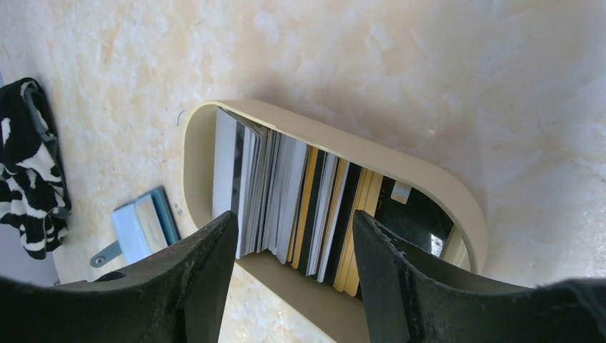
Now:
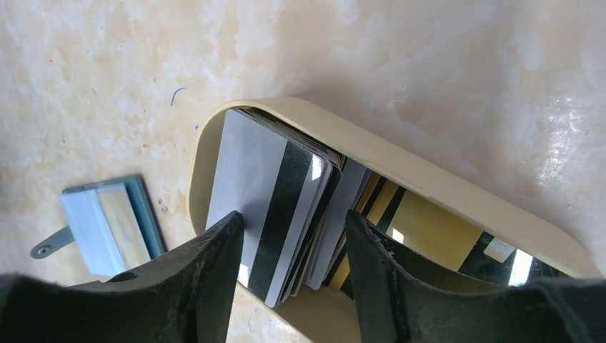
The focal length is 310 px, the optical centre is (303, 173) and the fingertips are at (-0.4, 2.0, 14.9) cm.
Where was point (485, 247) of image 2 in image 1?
[391, 193]
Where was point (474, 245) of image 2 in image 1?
[380, 191]
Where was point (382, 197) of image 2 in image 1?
[310, 163]
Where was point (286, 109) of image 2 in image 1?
[236, 104]
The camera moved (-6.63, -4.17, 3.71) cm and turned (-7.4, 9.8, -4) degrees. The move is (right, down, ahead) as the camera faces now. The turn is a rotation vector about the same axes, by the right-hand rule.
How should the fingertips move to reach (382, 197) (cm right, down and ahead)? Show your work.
In image 1: (310, 163)
Lens distortion: small
With the camera's turn undone = (310, 163) rotated by (7.4, -9.8, 4) degrees = (258, 121)
Shift in x = 258 - 382 = -124 px
Pixels from centre = 258 - 303 = -45 px
Depth = (focal length · move right - pixels from centre · move ahead) / shift = (310 · (-6.63) - (-45) · 3.71) / (-124) = (-2055.3 - (-166.95)) / (-124) = -1888.35 / (-124) = 15.2 cm
Right of the camera = (x - centre x) · depth / focal length = (382 - 303) · 15.2 / 310 = 3.9 cm
Down from the camera = (y - centre y) · depth / focal length = (197 - 173) · 15.2 / 310 = 1.2 cm
Offset = (right, down, depth) - fingertips = (3.9, 1.2, 15.2) - (-0.4, 2.0, 14.9) = (4.3, -0.8, 0.3) cm
Between the fingers? maybe
